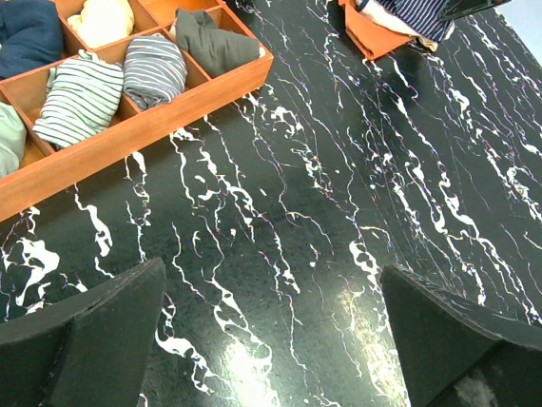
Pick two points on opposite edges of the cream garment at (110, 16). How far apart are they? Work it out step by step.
Actual size ≈ 6.8 cm
Opposite edges: (74, 30), (131, 9)
Size in pixels = √((131 - 74)² + (30 - 9)²) = 61 px
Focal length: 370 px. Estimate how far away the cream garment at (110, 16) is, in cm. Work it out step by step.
Depth = focal length · actual size / size in pixels = 370 · 6.8 / 61 = 41.2 cm
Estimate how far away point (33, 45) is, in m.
0.346
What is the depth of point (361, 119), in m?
0.499
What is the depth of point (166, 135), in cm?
40.1
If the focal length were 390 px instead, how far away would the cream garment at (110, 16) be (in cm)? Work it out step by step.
Depth = focal length · actual size / size in pixels = 390 · 6.8 / 61 = 43.5 cm
